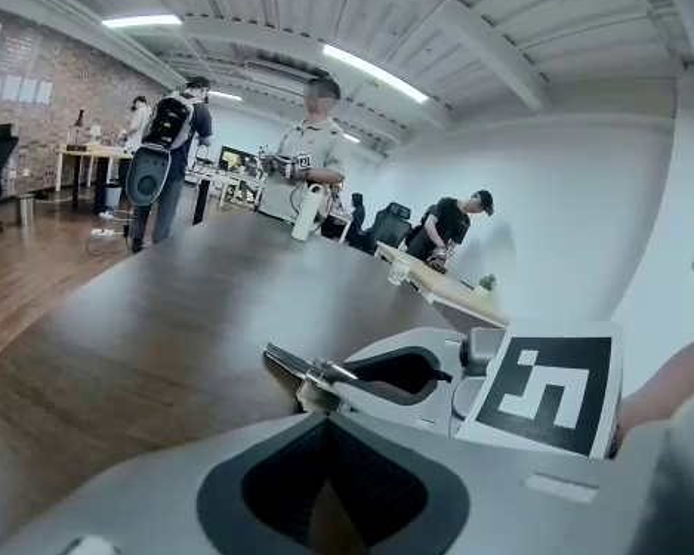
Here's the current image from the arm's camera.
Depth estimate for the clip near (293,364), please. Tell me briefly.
About 0.23 meters from the camera.
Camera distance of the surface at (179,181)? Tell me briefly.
Approximately 1.56 meters.
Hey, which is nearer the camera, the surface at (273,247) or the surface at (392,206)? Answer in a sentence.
The surface at (273,247) is nearer the lens.
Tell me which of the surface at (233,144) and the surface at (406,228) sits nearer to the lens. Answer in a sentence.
That's the surface at (406,228).
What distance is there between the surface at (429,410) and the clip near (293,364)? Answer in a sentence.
My estimate is 0.15 meters.
